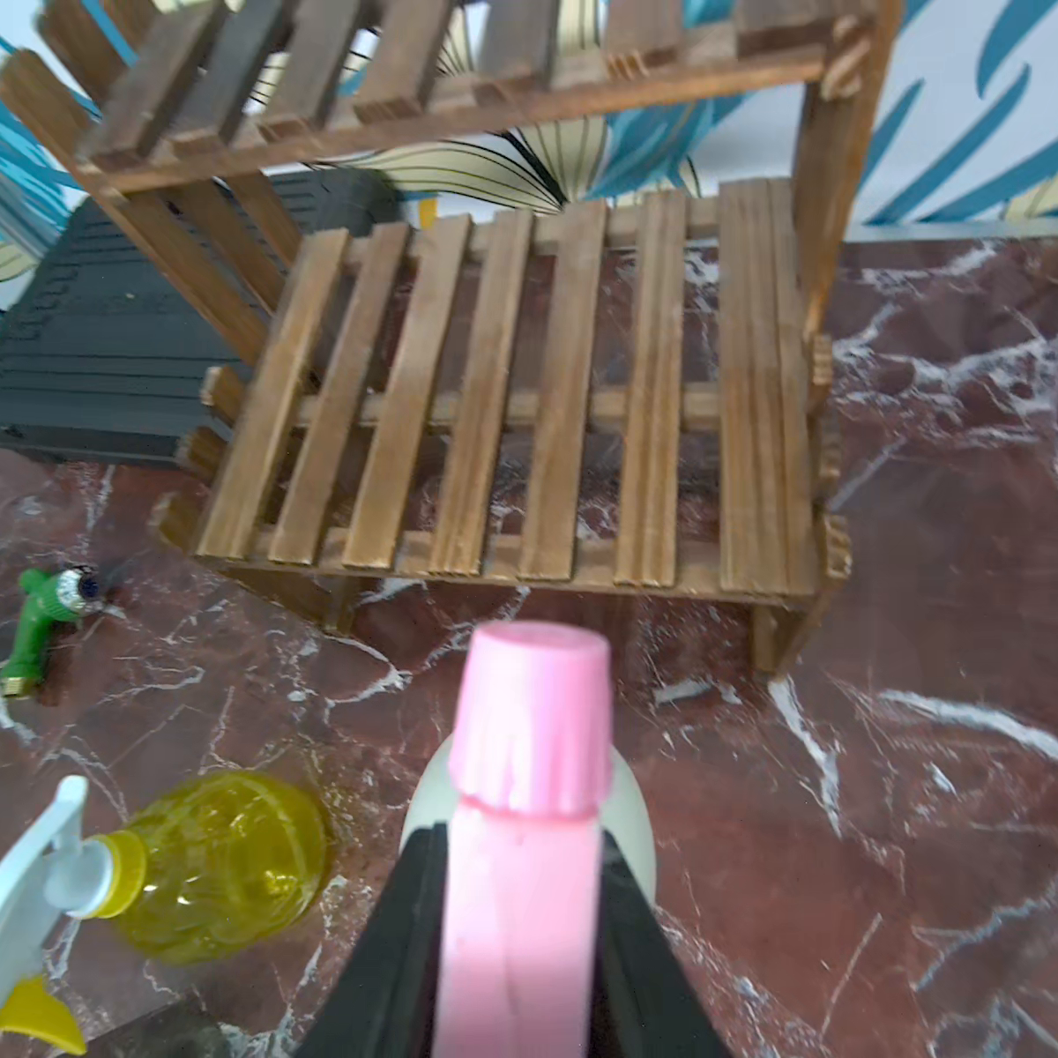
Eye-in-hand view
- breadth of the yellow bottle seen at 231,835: 11.7 cm
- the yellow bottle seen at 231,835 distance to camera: 31.8 cm
